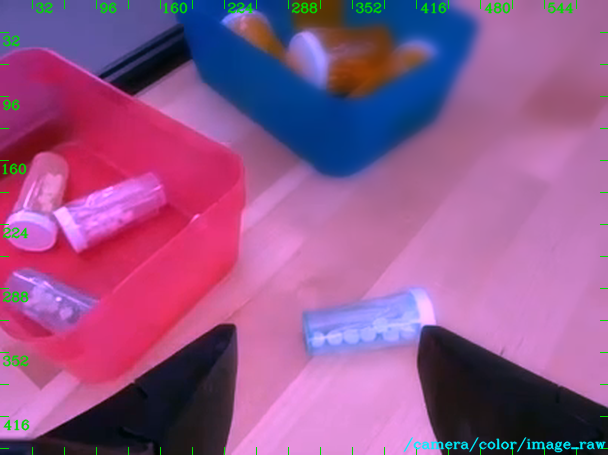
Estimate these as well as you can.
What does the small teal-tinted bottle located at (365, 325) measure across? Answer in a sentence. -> A gripper closing on the small teal-tinted bottle located at (365, 325) needs an opening of about 25 millimetres.
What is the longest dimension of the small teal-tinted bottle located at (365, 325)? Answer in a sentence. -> The true length of the small teal-tinted bottle located at (365, 325), not its pixel size, is 66 millimetres.
